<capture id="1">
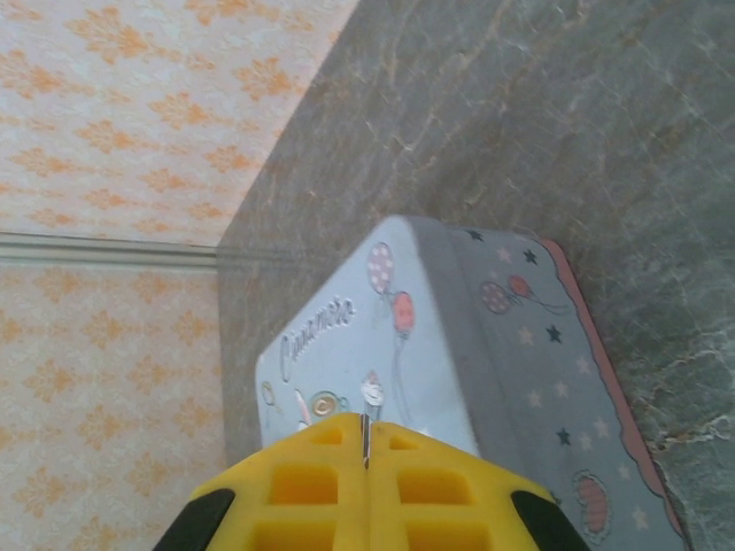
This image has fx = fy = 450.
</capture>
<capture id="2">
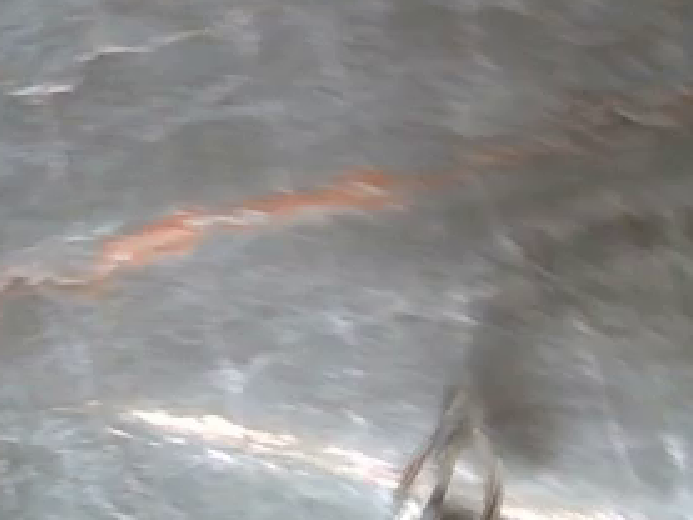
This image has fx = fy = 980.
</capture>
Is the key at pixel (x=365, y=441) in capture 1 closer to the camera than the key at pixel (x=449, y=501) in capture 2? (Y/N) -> Y
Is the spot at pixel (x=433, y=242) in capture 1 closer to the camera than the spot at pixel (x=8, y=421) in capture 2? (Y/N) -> Y
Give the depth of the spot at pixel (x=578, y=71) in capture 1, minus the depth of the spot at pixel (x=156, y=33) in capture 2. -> 2.4 centimetres
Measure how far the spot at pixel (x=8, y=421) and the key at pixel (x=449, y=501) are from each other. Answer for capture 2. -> Roughly 8.0 centimetres
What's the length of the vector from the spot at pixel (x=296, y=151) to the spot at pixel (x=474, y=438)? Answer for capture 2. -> Roughly 5.0 centimetres
